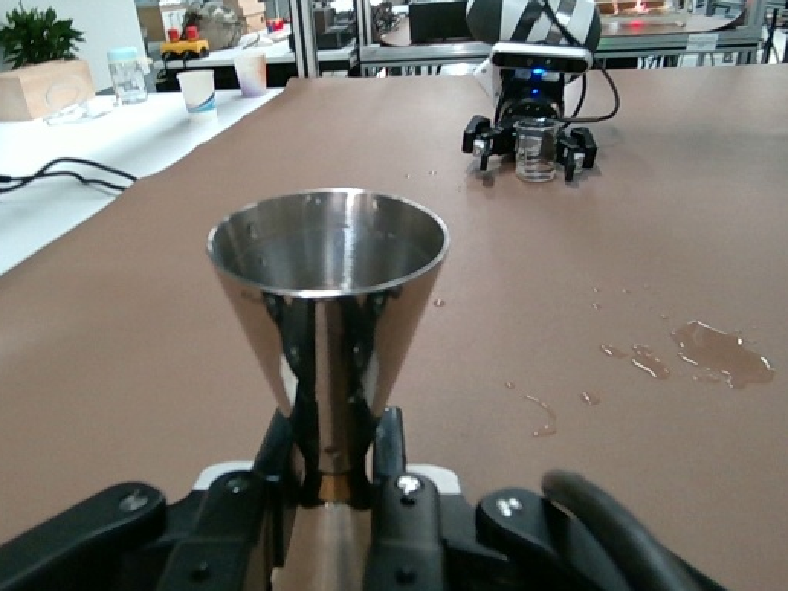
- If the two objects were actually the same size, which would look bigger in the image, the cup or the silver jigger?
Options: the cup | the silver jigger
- the silver jigger
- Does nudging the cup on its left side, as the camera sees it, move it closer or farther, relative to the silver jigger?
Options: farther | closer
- farther
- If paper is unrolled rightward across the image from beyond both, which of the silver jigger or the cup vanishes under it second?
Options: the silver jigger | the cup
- the cup
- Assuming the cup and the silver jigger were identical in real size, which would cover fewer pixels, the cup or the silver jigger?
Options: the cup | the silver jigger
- the cup
